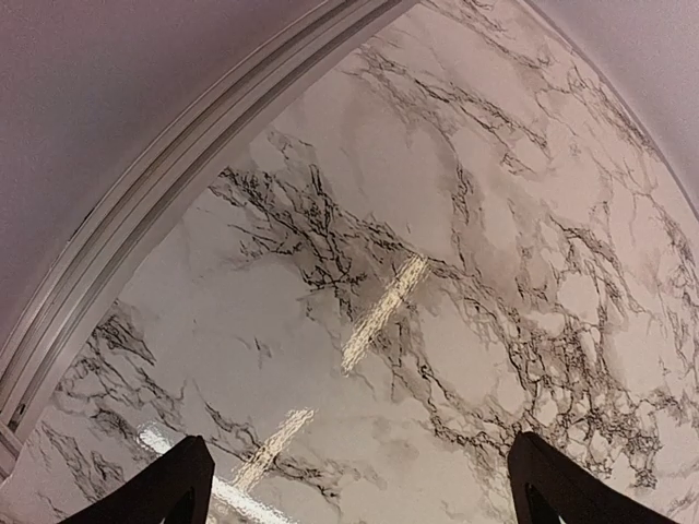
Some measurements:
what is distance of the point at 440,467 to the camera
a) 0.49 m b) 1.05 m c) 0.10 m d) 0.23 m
d

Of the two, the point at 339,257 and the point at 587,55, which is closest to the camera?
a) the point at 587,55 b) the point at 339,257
b

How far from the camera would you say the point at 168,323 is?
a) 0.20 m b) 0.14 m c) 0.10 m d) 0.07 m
a

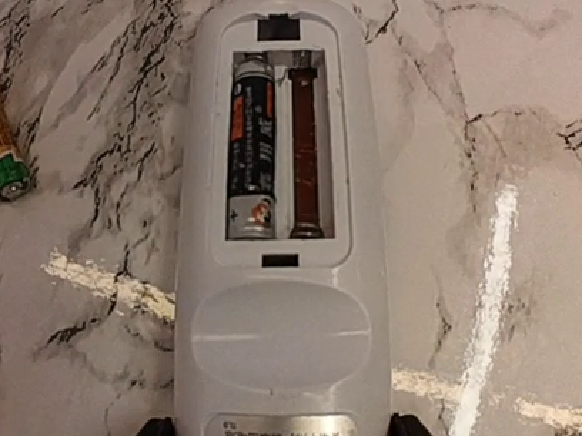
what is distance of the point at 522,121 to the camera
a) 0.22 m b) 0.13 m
b

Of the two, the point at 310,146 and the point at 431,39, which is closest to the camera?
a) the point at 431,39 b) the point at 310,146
b

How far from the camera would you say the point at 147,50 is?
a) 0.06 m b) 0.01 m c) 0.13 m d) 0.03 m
c

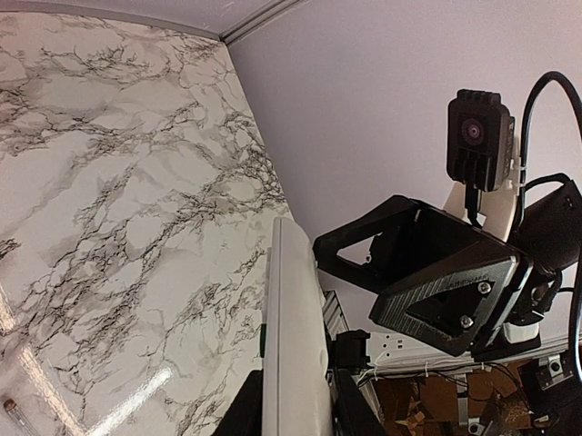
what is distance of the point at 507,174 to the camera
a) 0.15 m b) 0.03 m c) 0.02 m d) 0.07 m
a

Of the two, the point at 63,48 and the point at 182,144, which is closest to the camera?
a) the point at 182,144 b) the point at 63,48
b

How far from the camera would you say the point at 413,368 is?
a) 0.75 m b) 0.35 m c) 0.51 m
a

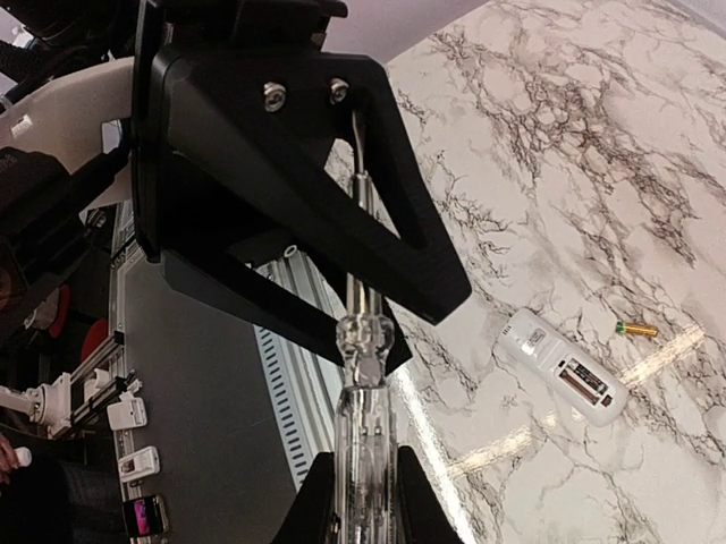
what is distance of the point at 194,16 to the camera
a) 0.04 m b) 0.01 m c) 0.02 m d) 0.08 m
d

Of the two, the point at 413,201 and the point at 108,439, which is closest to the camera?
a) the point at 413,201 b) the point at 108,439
a

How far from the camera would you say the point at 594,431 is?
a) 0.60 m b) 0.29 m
b

